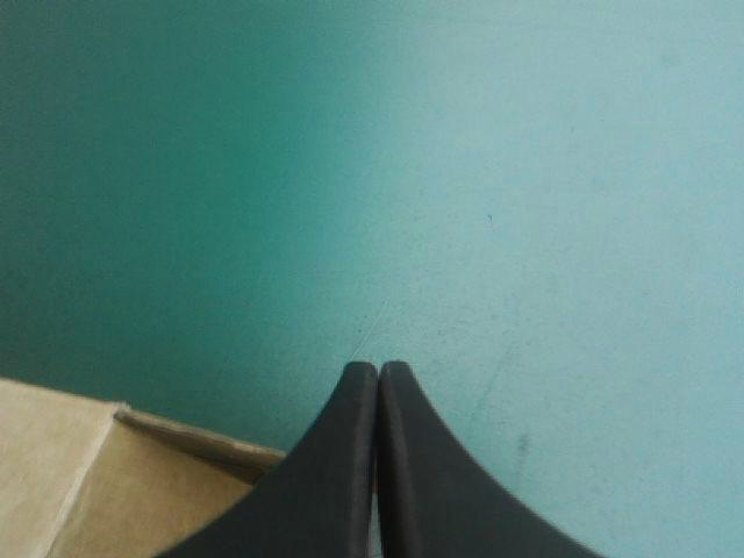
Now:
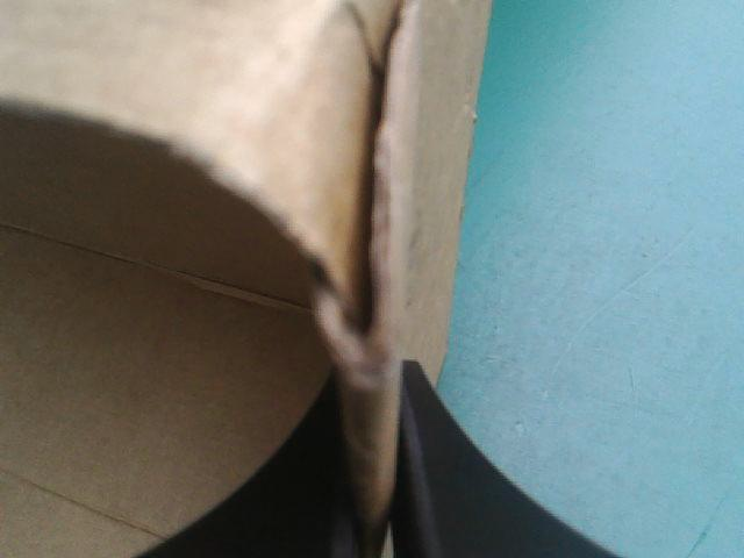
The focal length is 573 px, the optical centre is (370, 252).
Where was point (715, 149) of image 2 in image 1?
[387, 248]
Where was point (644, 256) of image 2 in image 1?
[356, 340]
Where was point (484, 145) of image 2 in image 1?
[243, 288]
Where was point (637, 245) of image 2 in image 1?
[351, 334]
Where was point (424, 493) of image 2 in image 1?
on the gripper
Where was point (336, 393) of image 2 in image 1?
on the gripper
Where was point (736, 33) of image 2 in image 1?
[391, 150]
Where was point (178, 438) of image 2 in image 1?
out of view
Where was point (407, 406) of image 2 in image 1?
on the gripper
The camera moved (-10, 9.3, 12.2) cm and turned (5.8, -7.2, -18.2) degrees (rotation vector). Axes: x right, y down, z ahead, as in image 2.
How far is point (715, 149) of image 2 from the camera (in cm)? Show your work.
In image 1: (387, 248)
Lens distortion: small
Corrected for the turn = (387, 248) rotated by (-5.8, 7.2, 18.2) degrees = (450, 323)
Disparity in x = 450 - 715 = -265 px
Pixels from centre = 450 - 370 = 80 px
Depth = (focal length * move right - pixels from centre * move ahead) / disparity = (573 * (-10) - 80 * 12.2) / (-265) = (-5730 - 976) / (-265) = -6706 / (-265) = 25.3 cm
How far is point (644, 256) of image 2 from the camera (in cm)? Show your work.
In image 1: (356, 340)
Lens distortion: small
Corrected for the turn = (356, 340) rotated by (-5.8, 7.2, 18.2) degrees = (391, 402)
Disparity in x = 391 - 644 = -253 px
Pixels from centre = 391 - 370 = 21 px
Depth = (focal length * move right - pixels from centre * move ahead) / disparity = (573 * (-10) - 21 * 12.2) / (-253) = (-5730 - 256.2) / (-253) = -5986.2 / (-253) = 23.7 cm
